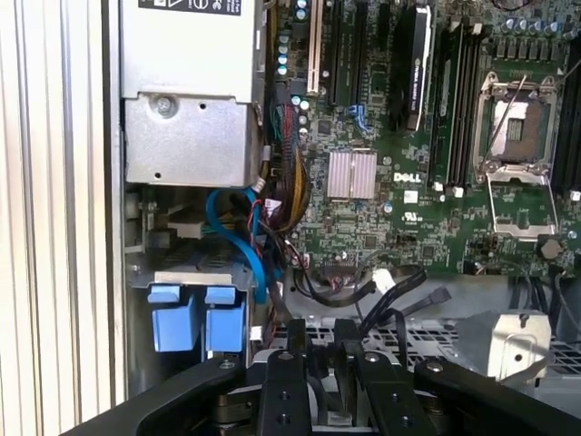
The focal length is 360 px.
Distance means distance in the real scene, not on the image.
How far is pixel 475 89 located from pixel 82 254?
334 millimetres

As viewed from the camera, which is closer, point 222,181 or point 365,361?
point 365,361

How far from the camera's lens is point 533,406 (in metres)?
0.087

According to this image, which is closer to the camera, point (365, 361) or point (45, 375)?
point (365, 361)

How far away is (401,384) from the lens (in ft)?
0.318

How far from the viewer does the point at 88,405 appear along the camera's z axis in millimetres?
199

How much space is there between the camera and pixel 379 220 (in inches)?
13.48

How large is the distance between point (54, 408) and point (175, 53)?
20.3cm

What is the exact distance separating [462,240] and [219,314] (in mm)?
256

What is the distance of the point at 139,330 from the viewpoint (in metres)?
0.224

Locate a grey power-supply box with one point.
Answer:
[191, 100]

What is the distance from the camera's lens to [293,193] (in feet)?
0.845

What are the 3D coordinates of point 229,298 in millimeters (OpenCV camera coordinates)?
(-35, 43, 202)

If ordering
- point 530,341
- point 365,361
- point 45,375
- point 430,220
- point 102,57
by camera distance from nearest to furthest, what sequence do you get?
point 365,361 → point 102,57 → point 45,375 → point 530,341 → point 430,220

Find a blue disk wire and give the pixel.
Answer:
(255,261)

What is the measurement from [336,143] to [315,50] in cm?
8.1

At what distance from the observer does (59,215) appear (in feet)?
0.593

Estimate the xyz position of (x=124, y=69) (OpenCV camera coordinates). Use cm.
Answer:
(-8.3, -7.6, 17.7)

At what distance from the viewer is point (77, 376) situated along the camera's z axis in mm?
196
